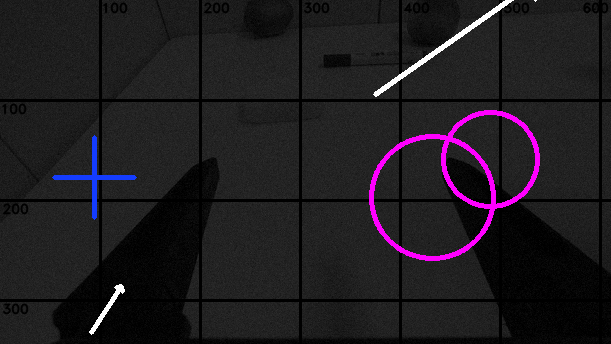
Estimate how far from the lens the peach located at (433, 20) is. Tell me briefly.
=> The camera is 44.5cm from the peach located at (433, 20).
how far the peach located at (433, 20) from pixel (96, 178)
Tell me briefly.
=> It's about 47.2cm.
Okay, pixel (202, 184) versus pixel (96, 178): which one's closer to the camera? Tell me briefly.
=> pixel (202, 184)
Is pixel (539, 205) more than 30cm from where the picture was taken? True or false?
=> false
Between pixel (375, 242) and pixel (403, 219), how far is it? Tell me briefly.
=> roughly 3.1cm
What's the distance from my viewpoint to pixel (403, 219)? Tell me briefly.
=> It's 22.3cm away.
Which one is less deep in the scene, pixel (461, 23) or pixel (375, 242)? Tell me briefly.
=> I'd say pixel (375, 242).
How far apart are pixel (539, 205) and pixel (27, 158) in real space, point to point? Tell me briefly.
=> 43.4cm or so.
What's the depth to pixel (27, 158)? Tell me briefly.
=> About 28.1cm.
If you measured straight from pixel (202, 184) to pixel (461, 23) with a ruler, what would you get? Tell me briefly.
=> That's roughly 62.6cm.
